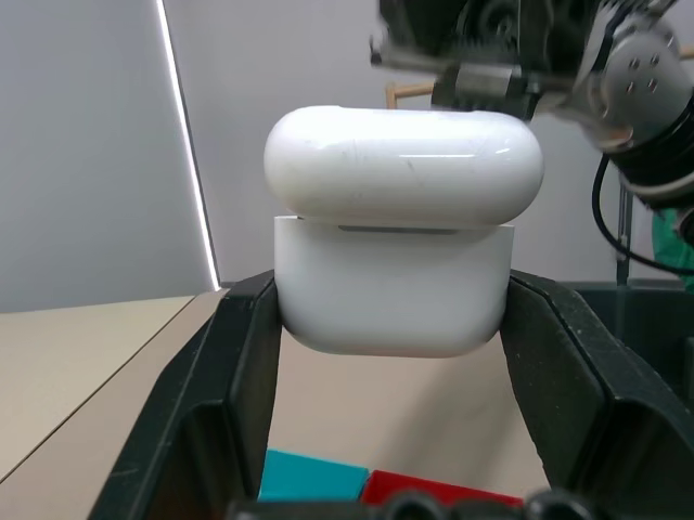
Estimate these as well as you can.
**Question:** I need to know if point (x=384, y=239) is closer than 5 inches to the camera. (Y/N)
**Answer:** Y

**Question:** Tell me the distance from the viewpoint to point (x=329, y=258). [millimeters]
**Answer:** 84 millimeters

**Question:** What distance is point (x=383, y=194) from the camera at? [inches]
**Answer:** 2.9 inches

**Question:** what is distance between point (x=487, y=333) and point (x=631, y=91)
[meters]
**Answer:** 0.213 meters

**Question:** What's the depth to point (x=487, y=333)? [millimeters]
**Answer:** 85 millimeters

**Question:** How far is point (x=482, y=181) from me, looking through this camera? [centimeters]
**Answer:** 7.2 centimeters

